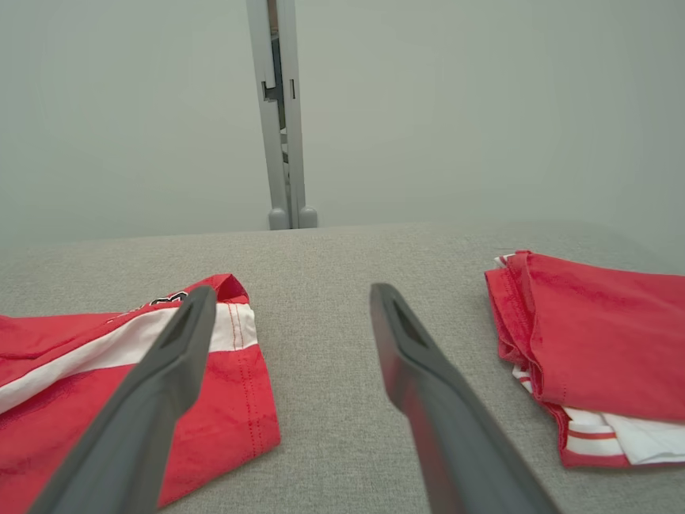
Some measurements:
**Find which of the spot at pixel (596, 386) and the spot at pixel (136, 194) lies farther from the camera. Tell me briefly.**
The spot at pixel (136, 194) lies farther out.

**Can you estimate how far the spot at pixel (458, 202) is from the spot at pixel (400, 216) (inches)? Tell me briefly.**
~4.8 in

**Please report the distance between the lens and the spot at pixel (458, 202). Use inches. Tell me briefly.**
I'd estimate 34.5 in.

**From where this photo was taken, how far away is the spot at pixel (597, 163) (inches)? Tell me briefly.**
The depth is 33.1 in.

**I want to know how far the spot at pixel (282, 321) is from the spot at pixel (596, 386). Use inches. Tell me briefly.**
Roughly 8.8 in.

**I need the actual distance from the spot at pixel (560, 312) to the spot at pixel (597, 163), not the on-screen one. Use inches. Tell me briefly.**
My estimate is 25.8 in.

